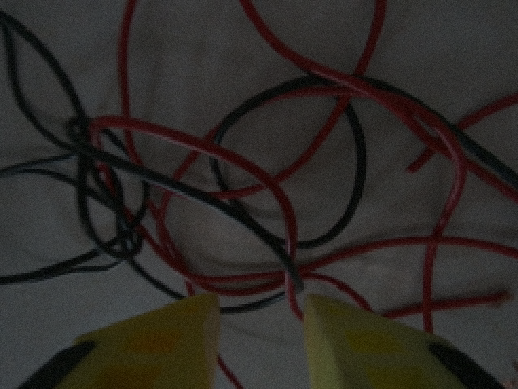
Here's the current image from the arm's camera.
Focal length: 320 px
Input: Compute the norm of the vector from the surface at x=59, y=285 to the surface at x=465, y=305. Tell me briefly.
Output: About 20.2 cm, straight-line.
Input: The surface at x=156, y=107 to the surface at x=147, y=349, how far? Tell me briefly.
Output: Around 9.5 cm, point to point.
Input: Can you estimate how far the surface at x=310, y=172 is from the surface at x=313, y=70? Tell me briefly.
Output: Straight line: 3.8 cm.
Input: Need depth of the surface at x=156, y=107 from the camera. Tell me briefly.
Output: Its depth is about 12.9 cm.
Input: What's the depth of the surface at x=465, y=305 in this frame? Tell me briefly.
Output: Looks like 12.4 cm.
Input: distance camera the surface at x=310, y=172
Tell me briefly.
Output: About 12.3 cm.
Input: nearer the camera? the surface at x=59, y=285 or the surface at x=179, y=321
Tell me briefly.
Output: The surface at x=179, y=321 is nearer the lens.
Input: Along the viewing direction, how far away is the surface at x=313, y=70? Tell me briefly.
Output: I'd estimate 10.4 cm.
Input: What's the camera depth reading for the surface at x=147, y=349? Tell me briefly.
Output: Somewhere near 6.4 cm.
